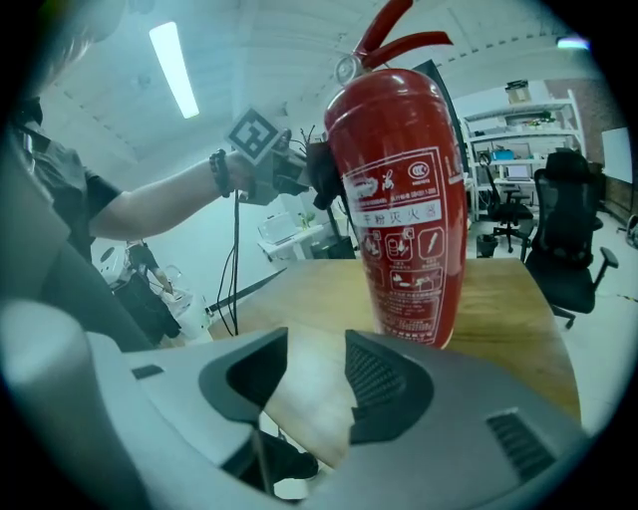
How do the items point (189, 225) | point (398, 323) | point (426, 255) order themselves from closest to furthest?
point (426, 255) → point (398, 323) → point (189, 225)

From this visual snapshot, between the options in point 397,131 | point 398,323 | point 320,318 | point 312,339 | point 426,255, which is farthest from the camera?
point 320,318

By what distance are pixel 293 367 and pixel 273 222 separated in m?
1.392

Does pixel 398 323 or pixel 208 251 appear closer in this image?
pixel 398 323

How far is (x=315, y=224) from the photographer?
163.4cm

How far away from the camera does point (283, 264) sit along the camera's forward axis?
2587 millimetres

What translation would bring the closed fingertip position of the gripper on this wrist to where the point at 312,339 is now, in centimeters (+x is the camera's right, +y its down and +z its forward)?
(-0.5, 16.6, 24.1)

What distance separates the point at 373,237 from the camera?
0.438 feet

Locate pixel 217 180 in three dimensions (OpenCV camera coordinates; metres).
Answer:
(-0.163, -0.117, 0.206)

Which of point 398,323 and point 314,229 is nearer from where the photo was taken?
point 398,323

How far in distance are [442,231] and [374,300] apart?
4.41 inches

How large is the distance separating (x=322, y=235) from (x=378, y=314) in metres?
2.006

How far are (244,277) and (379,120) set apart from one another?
8.519ft

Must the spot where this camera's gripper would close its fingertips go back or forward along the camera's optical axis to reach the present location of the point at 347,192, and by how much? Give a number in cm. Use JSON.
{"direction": "forward", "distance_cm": 3.5}

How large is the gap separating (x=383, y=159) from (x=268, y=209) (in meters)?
2.435

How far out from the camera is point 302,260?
0.888 meters

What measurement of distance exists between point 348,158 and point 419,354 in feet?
0.467

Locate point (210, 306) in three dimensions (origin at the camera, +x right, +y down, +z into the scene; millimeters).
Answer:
(-1766, 894, 2110)

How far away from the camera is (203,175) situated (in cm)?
19.4

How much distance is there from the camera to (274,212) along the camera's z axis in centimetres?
234.9

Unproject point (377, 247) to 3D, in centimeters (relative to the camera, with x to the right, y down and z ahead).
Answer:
(5.6, -0.5, 13.5)

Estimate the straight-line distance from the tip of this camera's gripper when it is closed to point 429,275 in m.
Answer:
0.113

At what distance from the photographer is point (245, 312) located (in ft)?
1.824

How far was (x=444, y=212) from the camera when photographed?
0.312 feet

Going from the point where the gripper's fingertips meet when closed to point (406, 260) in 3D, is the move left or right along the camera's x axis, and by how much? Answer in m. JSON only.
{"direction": "right", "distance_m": 0.085}

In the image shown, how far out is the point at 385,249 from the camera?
0.130 meters

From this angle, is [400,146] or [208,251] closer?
[400,146]
